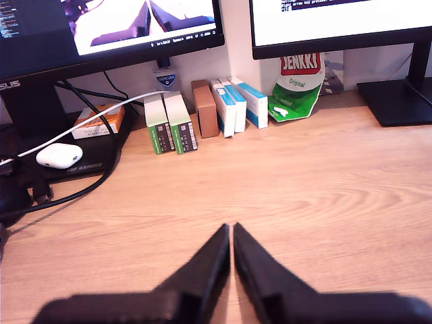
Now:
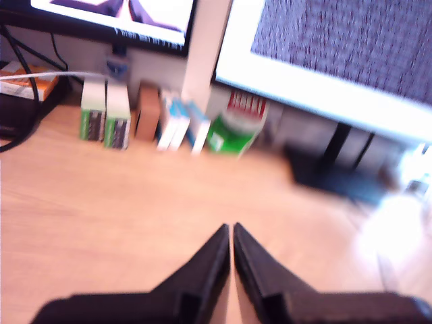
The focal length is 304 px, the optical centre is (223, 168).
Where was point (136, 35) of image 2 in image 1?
[170, 40]
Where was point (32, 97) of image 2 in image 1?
[107, 132]
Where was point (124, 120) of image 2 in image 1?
[186, 124]
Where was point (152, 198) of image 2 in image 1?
[232, 187]
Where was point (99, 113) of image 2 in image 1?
[163, 125]
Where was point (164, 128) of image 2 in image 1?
[224, 118]
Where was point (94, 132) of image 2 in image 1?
[165, 144]
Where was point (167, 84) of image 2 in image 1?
[216, 76]
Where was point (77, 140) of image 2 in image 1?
[155, 155]
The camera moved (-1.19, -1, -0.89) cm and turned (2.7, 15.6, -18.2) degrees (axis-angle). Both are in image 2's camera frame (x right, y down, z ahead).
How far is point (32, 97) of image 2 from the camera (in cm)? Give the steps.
Same point in image 1: (107, 132)
Lens distortion: small
Corrected for the turn = (107, 132) rotated by (-2.7, -15.6, 18.2) degrees = (20, 88)
Disparity in x = 20 - 32 = -12 px
Pixels from centre = 20 - 223 = -203 px
Depth = (focal length · move right - pixels from centre · move ahead) / disparity = (304 · (-1.19) - (-203) · (-0.89)) / (-12) = (-361.76 - 180.67) / (-12) = -542.43 / (-12) = 45.2 cm
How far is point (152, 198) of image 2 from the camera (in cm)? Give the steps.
Same point in image 1: (232, 187)
Lens distortion: small
Corrected for the turn = (232, 187) rotated by (-2.7, -15.6, 18.2) degrees = (140, 191)
Disparity in x = 140 - 152 = -12 px
Pixels from centre = 140 - 223 = -83 px
Depth = (focal length · move right - pixels from centre · move ahead) / disparity = (304 · (-1.19) - (-83) · (-0.89)) / (-12) = (-361.76 - 73.87) / (-12) = -435.63 / (-12) = 36.3 cm
